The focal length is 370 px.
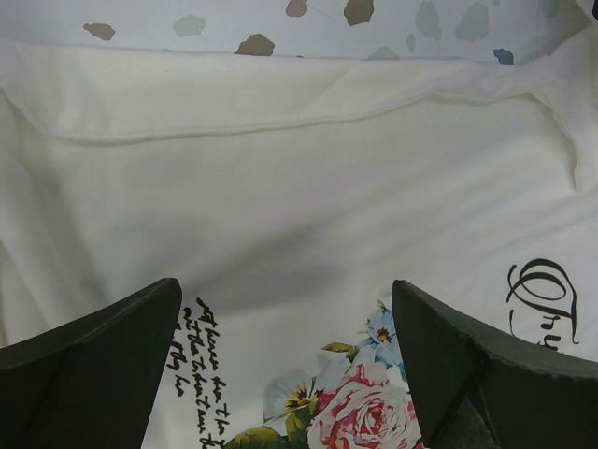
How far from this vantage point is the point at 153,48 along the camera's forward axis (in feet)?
0.511

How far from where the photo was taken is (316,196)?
0.614 feet

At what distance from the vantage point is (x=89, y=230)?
0.161 metres

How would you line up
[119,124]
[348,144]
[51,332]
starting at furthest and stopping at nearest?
[348,144], [119,124], [51,332]

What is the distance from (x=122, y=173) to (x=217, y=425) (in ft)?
0.450

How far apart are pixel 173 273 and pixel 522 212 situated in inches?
8.22

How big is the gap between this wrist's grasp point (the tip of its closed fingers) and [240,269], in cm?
4.2

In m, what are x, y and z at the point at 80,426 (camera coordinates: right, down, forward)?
(-0.051, 0.045, 0.082)

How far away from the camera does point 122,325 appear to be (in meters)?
0.100

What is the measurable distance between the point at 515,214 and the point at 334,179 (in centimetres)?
12.2

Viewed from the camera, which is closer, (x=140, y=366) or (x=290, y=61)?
(x=140, y=366)

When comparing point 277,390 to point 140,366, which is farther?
point 277,390

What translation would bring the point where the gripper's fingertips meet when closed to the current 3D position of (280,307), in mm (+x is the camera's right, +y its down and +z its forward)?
(-5, 17, 44)

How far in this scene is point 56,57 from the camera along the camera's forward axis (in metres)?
0.146

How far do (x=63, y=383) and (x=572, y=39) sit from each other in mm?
292

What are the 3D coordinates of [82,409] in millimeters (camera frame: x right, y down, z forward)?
(-51, 41, 82)

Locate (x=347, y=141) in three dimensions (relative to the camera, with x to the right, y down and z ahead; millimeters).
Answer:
(22, -44, 187)

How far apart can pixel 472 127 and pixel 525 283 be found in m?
0.110

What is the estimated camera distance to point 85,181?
15.7cm

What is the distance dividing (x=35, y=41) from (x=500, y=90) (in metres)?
0.229

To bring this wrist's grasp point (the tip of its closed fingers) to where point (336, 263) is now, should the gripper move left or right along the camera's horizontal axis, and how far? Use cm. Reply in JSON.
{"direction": "right", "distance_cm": 2.5}

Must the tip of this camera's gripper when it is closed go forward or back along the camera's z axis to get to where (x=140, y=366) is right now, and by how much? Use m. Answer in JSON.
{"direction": "back", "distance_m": 0.037}

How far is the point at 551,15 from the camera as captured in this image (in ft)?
0.686

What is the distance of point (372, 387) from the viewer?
21.5 centimetres

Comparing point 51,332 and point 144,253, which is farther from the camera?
point 144,253

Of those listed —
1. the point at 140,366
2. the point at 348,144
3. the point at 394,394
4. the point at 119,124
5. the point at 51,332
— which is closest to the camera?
the point at 51,332

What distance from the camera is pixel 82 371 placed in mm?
82
